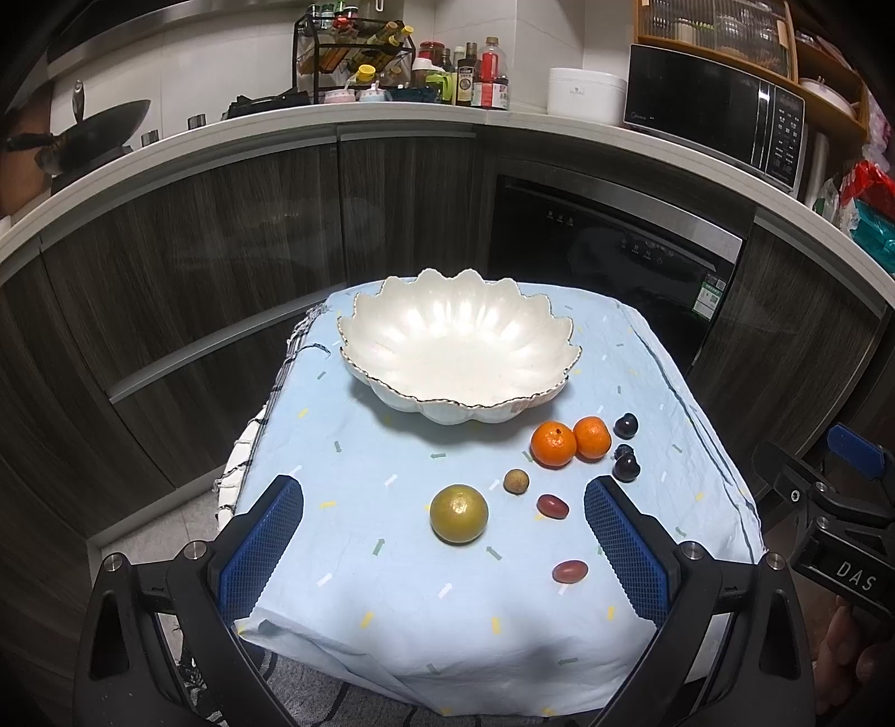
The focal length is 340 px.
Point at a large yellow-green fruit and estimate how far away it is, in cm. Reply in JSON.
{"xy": [458, 511], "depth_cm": 24.7}
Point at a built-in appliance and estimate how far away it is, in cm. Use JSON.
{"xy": [560, 225], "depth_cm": 67.1}
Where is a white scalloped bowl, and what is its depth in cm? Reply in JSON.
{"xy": [458, 349], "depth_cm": 45.9}
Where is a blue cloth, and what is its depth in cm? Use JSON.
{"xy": [470, 629], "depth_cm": 20.7}
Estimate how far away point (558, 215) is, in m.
0.66
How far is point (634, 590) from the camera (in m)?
0.07
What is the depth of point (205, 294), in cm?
50.4
